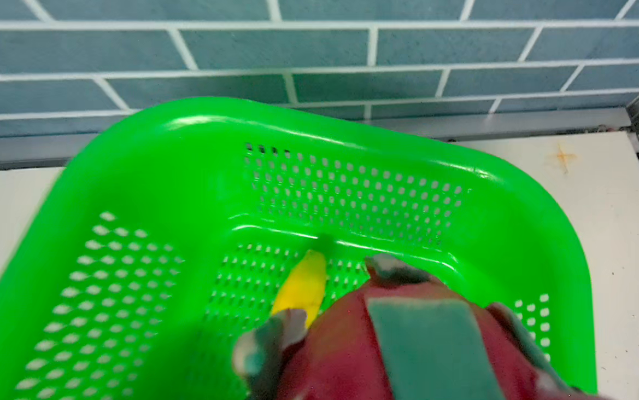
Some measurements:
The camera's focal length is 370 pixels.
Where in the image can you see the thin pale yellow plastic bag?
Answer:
This photo doesn't show any thin pale yellow plastic bag.
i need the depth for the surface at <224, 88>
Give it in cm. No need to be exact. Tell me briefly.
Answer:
That's 31 cm.
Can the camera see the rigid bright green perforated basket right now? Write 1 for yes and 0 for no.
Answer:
1
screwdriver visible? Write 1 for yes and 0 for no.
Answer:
0
